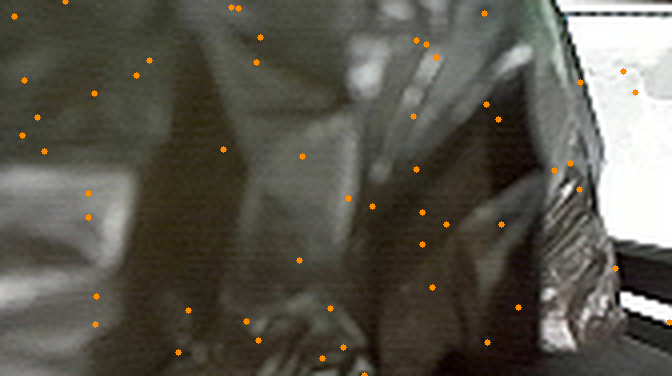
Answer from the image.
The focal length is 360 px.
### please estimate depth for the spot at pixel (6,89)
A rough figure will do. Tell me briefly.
Around 9 centimetres.

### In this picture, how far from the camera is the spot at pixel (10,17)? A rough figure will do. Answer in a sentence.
It's roughly 8 centimetres from the lens.

